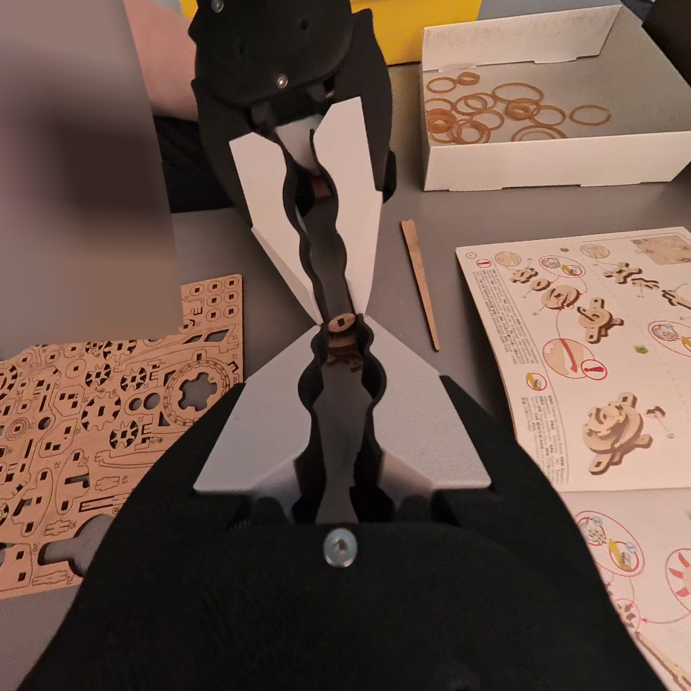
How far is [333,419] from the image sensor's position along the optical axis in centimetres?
15.7

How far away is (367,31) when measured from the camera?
4.92 inches

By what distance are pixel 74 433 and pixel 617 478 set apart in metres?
0.277

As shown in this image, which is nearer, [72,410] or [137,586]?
[137,586]

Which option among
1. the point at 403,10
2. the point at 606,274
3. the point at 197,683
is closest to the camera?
the point at 197,683

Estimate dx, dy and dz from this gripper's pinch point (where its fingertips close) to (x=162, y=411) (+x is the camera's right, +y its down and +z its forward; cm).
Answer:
(-10.3, 5.1, 1.3)

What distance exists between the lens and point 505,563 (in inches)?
1.90

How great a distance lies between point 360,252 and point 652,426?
0.491 feet

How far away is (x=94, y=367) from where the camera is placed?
0.184 meters

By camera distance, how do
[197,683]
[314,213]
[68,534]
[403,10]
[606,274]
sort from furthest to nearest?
[403,10] > [314,213] > [606,274] > [68,534] > [197,683]

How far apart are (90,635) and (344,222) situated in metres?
0.146

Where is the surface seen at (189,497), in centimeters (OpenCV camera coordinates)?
(-3.3, 3.2, 6.2)

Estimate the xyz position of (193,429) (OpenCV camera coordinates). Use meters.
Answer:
(-0.040, 0.022, 0.077)

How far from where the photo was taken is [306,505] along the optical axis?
0.140 meters

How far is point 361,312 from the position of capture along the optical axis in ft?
0.498

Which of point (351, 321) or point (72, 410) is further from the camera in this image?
point (72, 410)

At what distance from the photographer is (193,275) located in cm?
21.3

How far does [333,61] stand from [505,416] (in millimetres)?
182

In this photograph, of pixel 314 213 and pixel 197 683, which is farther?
pixel 314 213

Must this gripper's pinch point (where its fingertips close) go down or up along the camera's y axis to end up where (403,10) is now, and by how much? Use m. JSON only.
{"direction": "up", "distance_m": 0.305}

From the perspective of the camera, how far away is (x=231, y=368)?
174mm

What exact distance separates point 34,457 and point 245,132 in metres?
0.209

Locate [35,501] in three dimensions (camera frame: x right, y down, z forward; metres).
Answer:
(-0.162, 0.081, 0.151)

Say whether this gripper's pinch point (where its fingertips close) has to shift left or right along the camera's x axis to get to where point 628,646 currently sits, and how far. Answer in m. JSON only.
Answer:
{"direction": "right", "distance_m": 0.043}

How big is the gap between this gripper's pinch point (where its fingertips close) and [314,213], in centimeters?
12.0

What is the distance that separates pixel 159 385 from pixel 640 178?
1.139 feet

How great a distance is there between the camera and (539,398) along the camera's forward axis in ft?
0.437
